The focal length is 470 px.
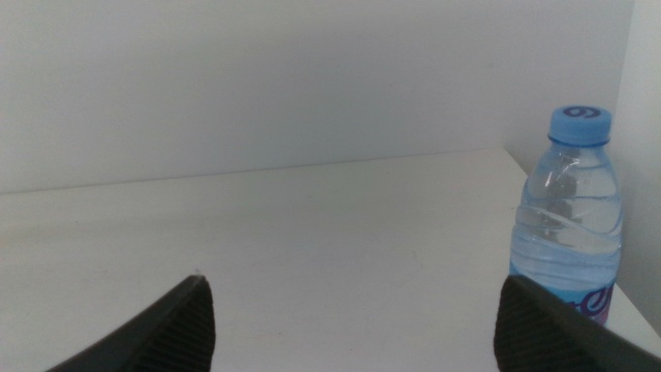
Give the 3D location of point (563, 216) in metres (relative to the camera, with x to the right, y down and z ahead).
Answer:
(0.137, 0.016, 0.267)

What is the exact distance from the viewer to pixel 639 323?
331 millimetres

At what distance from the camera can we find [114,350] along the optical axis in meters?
0.081

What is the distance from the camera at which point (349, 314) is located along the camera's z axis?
375mm

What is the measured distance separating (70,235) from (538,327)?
55.3 centimetres

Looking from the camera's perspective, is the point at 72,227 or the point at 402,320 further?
the point at 72,227

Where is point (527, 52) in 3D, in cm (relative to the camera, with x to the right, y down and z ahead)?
(25.4, -17.0, 58.5)

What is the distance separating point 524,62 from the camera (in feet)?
1.936

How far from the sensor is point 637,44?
55.3cm

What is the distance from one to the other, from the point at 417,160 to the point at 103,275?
0.407 m

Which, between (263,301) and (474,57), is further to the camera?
(474,57)

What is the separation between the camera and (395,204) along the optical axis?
20.89 inches

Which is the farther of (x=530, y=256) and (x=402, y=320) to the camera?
(x=402, y=320)

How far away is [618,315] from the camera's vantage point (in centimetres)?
34.2

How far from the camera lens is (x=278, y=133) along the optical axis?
0.632 m

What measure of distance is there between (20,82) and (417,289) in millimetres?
552

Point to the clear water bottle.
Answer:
(570, 207)

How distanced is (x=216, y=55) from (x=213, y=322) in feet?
1.687
